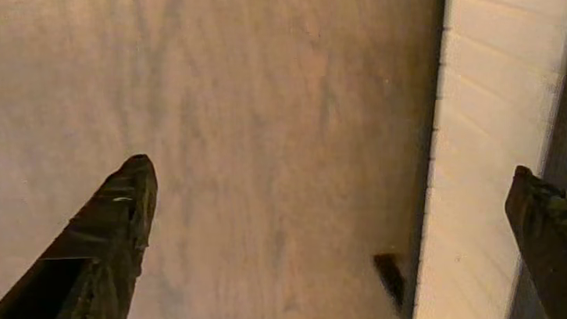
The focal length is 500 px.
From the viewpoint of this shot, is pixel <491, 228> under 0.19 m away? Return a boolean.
False
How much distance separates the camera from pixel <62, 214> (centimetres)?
45.4 cm
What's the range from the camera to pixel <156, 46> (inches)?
16.6 in
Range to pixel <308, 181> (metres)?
0.494 m
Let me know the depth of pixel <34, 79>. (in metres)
0.414 m
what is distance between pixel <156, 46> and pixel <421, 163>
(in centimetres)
27.4 cm
